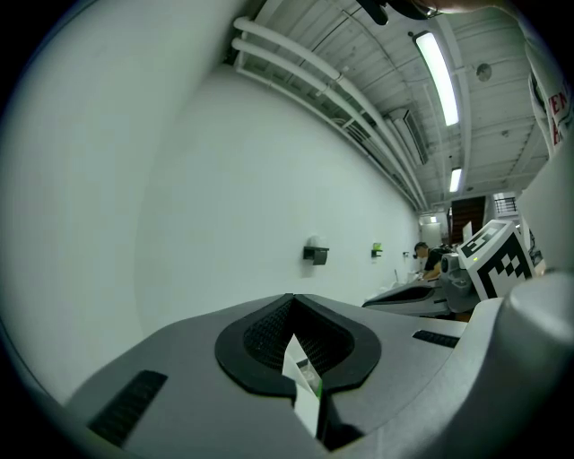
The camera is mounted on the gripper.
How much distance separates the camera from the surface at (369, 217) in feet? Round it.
About 5 feet
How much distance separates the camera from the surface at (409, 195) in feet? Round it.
About 9 feet
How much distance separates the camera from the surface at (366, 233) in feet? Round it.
About 5 feet
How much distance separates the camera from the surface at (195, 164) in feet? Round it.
About 2 feet
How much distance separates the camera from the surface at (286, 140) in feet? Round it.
About 3 feet
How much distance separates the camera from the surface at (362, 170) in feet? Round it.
About 5 feet
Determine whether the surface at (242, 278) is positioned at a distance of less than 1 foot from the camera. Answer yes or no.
No
